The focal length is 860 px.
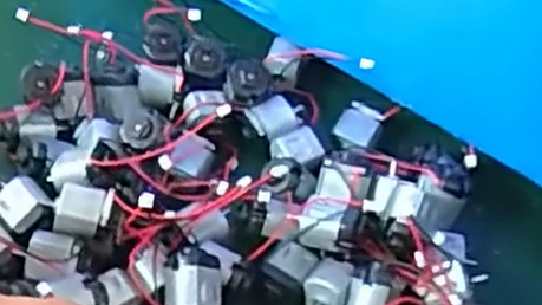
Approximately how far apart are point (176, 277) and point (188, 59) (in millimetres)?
115

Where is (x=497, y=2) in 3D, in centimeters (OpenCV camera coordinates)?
(8.1, -5.4, 32.0)

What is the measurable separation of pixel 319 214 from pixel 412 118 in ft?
0.259

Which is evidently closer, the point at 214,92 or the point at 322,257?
the point at 322,257

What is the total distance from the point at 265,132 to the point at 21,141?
0.334 feet

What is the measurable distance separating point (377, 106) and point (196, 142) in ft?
0.264

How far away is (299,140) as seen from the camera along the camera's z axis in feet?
1.202

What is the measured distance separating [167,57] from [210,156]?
0.051 metres

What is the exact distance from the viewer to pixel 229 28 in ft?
1.377

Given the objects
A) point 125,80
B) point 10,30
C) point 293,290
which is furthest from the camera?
point 10,30

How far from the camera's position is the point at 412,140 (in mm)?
369

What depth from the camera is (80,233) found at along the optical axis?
12.18 inches

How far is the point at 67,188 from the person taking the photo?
12.46 inches

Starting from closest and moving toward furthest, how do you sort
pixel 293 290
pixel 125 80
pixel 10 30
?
pixel 293 290
pixel 125 80
pixel 10 30

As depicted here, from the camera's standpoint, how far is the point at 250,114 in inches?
14.57

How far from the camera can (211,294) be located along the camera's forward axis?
30.3 centimetres

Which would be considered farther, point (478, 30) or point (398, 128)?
point (398, 128)

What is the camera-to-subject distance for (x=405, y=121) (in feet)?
1.239

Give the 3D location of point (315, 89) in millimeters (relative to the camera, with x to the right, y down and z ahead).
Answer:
(20, -29, 396)

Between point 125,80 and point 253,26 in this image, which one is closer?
point 125,80

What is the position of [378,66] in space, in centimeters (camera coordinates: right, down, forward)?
(4.9, -3.9, 40.3)

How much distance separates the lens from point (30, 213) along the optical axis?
31.5 cm

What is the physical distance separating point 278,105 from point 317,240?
76 mm
